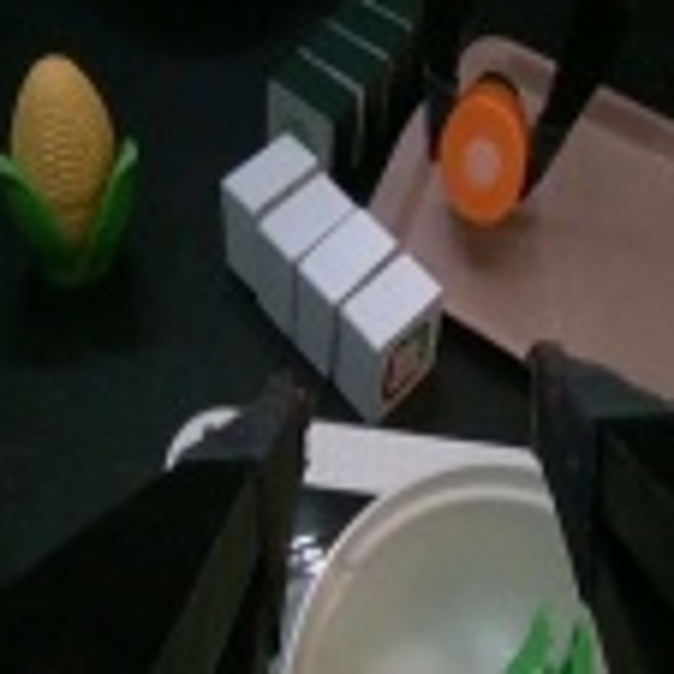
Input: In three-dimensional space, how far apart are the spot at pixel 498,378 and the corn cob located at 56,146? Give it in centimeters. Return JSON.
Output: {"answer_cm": 19.9}
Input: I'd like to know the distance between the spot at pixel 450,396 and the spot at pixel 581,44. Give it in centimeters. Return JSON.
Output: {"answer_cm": 13.5}
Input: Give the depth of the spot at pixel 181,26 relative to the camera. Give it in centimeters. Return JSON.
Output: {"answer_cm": 52.7}
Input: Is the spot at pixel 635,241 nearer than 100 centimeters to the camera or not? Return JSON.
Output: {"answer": true}
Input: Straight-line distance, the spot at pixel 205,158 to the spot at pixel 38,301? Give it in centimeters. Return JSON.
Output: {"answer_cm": 10.0}
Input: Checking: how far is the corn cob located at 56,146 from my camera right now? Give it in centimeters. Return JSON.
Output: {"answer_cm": 38.2}
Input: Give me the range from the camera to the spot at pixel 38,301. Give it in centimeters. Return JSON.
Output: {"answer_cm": 42.3}
